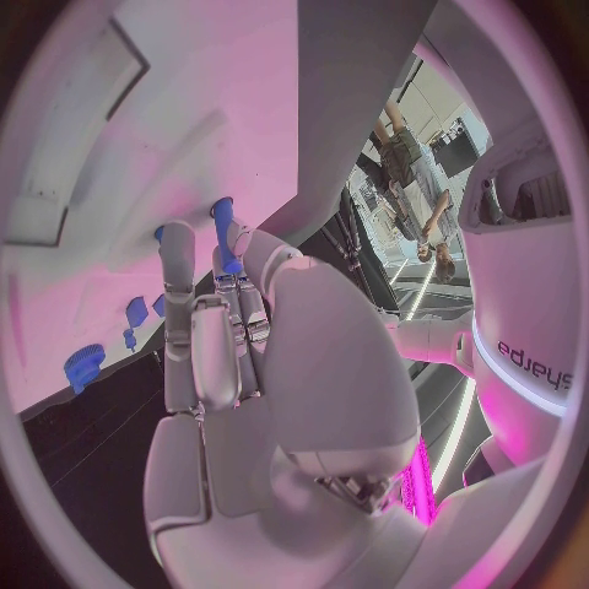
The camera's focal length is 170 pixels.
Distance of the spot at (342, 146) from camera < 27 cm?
Yes
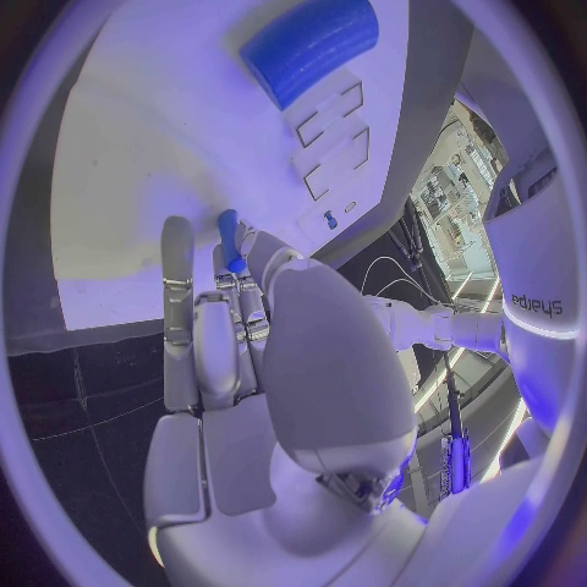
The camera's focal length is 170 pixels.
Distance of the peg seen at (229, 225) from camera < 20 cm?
Yes
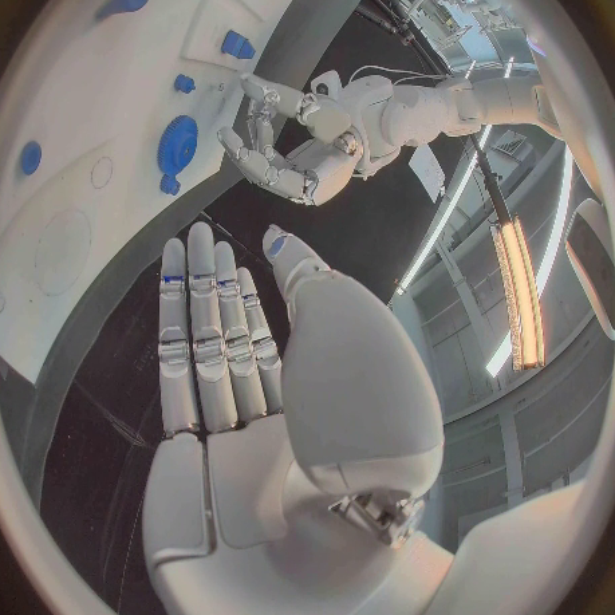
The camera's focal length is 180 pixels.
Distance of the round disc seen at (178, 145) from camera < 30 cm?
Yes
